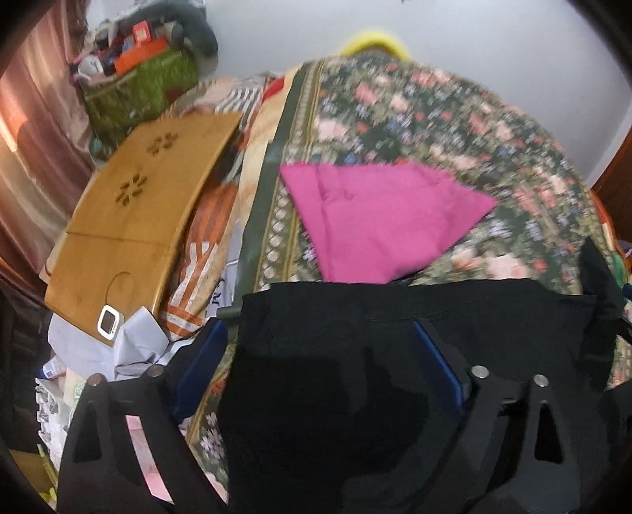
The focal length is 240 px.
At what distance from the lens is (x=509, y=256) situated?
0.668 feet

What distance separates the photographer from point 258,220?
0.273 m

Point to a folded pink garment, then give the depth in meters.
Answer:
[379,222], 0.278 meters

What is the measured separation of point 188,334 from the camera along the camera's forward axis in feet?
0.935

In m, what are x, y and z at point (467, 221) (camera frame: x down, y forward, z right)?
(-0.042, 0.259, 0.188)

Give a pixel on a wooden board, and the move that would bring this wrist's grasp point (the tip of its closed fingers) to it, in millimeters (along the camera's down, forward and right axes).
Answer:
(150, 198), offset (-130, 199, -279)

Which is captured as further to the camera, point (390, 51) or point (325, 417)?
point (390, 51)

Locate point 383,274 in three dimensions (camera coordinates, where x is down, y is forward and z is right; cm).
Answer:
(2.1, 25.3, 7.1)

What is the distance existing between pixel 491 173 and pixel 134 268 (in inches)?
22.66

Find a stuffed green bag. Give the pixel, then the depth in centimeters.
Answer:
(138, 91), 67.4 centimeters

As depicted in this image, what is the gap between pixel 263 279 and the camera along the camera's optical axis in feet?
0.790

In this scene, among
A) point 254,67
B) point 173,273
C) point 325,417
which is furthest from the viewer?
point 254,67

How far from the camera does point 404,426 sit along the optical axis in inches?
5.08

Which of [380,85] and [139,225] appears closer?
[139,225]

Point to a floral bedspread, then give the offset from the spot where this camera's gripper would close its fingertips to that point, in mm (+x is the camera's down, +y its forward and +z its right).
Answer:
(435, 119), offset (-301, 251, 233)

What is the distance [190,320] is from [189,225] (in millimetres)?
142

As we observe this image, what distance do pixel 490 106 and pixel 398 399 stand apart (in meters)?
0.613

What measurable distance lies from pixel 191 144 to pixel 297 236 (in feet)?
1.065

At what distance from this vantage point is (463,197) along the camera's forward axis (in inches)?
11.39

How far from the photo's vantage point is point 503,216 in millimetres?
228

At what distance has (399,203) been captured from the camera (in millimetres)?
299
